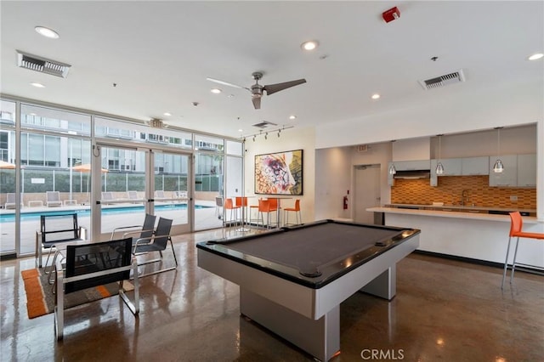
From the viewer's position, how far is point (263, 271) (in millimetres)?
1740

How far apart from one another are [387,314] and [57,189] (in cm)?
657

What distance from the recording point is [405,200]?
655 cm

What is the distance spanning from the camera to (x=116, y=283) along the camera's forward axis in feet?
11.8

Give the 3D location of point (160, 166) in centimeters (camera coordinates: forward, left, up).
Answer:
(663, 308, 41)

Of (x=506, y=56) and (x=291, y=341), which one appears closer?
(x=291, y=341)

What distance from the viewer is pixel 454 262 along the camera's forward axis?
4.59 m

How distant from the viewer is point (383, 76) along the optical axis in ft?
12.1

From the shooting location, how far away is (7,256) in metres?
4.59

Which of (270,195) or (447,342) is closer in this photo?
(447,342)

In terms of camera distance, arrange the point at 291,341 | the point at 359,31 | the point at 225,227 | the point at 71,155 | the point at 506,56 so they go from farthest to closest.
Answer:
1. the point at 225,227
2. the point at 71,155
3. the point at 506,56
4. the point at 359,31
5. the point at 291,341

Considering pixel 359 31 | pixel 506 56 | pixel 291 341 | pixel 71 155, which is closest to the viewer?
pixel 291 341

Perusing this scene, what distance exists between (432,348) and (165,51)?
14.0ft

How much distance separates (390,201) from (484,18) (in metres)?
5.04

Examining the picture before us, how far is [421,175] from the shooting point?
19.0 feet

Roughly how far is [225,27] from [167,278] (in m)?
3.57

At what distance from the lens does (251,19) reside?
243cm

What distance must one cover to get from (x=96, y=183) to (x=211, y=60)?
14.1 ft

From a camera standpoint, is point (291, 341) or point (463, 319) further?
point (463, 319)

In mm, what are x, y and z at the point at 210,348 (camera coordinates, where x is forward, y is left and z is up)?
(2166, 555, -1511)

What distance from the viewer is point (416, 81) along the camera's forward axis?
3844 mm

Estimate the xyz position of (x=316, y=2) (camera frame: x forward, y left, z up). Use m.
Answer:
(2.19, -0.41, 1.63)

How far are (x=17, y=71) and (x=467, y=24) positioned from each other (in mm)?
5979
